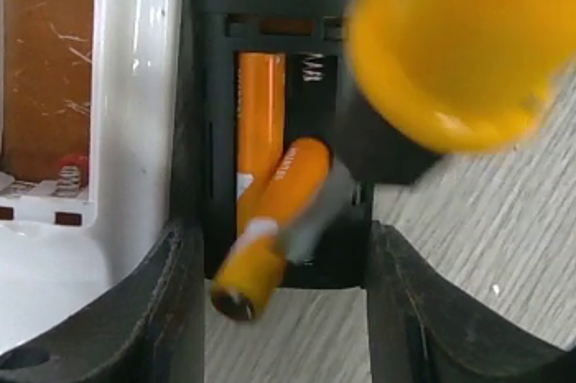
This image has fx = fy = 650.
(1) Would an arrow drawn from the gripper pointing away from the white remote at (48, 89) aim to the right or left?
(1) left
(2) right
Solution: (2) right
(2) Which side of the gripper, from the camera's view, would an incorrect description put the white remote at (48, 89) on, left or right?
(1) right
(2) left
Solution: (1) right
